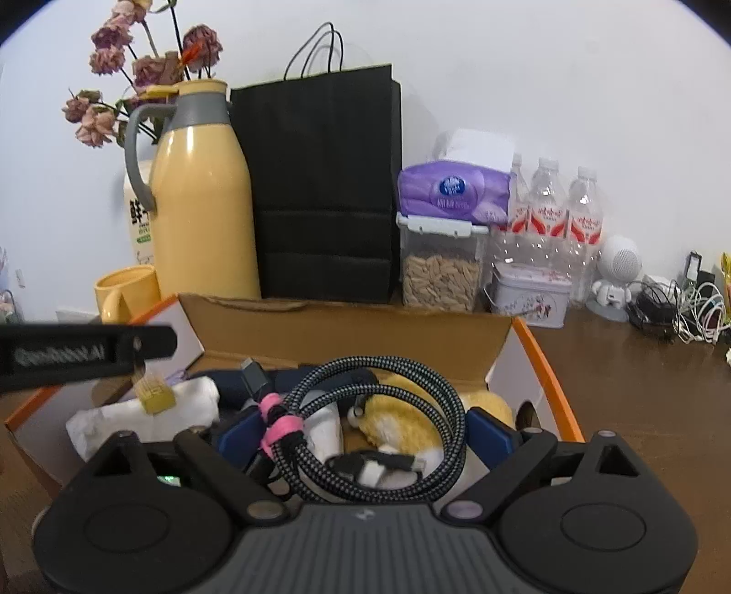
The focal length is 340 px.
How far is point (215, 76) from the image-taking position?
0.458m

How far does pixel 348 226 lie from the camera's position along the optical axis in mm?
437

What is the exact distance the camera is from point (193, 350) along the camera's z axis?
1.046ft

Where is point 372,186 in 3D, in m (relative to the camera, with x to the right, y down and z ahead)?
(0.007, -0.182, 0.406)

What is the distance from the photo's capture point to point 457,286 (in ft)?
1.358

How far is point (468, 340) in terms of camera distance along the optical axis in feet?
0.917

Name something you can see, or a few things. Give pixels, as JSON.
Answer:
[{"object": "coiled braided cable", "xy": [379, 434]}, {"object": "yellow plush toy", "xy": [402, 411]}, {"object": "black bar", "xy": [87, 352]}]

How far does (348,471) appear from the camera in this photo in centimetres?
15.2

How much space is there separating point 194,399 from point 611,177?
0.620 m

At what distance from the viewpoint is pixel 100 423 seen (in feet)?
0.495

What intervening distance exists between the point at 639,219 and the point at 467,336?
449 mm

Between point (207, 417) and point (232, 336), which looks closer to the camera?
point (207, 417)

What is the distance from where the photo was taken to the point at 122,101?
0.361m

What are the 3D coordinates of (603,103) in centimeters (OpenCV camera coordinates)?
(38.0, -36.3, 35.2)

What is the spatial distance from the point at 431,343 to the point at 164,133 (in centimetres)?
38.3

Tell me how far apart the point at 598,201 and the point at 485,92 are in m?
0.239

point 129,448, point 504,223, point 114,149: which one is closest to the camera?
point 129,448

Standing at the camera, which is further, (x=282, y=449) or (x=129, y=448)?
(x=282, y=449)
